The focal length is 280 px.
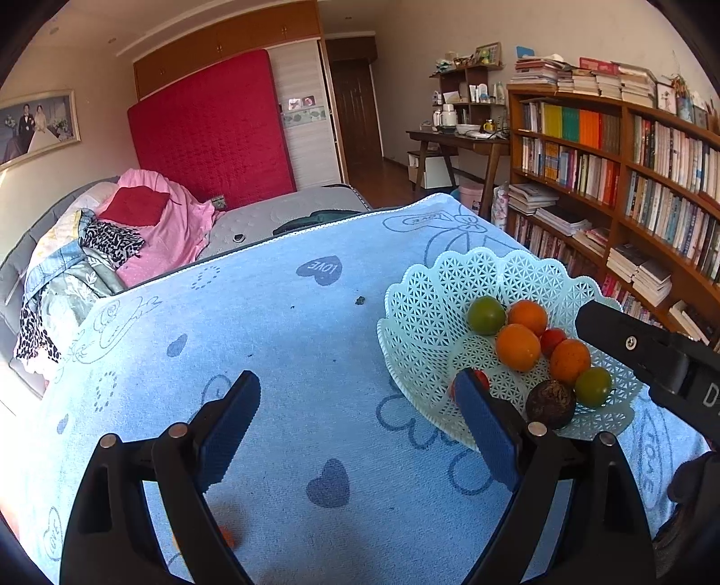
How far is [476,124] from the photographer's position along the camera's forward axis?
67.65 inches

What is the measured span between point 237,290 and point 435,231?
302 mm

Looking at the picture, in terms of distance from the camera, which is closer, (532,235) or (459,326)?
(459,326)

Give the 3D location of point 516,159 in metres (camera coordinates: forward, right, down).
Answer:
(1.353, 0.982, -0.847)

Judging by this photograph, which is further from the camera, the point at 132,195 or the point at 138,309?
the point at 132,195

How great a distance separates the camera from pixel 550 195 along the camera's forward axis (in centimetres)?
128.7

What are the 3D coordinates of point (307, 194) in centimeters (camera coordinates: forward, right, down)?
(200.4, -38.1, -78.6)

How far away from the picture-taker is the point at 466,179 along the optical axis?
2312 mm

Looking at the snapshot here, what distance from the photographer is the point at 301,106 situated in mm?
2620

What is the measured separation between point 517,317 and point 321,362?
0.180 metres

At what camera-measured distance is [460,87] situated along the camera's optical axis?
1.848 m

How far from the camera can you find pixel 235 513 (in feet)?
0.454

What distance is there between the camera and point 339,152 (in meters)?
3.043

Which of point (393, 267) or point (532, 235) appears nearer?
point (393, 267)

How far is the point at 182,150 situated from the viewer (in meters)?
2.279

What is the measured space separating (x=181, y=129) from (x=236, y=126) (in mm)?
682

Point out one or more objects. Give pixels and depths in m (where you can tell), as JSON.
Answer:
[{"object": "bed", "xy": [288, 216]}, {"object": "basket", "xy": [405, 306], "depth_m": 0.225}, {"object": "blue towel", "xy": [279, 342], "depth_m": 0.275}, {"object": "red tomato", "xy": [482, 379]}, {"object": "small orange fruit", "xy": [227, 535]}]

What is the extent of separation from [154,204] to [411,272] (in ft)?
6.006
